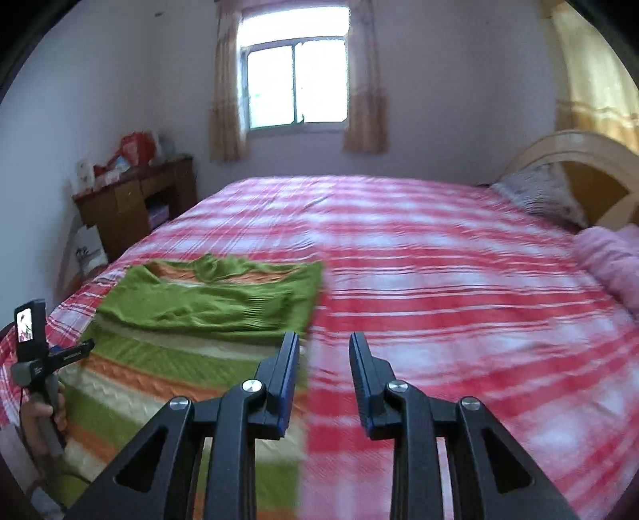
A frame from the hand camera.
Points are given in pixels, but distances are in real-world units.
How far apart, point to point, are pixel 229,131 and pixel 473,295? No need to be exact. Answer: 214 centimeters
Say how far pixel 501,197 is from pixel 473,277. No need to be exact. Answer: 92 centimeters
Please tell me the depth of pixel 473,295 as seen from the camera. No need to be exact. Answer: 33 centimeters
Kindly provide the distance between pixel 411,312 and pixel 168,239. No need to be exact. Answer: 60 centimeters
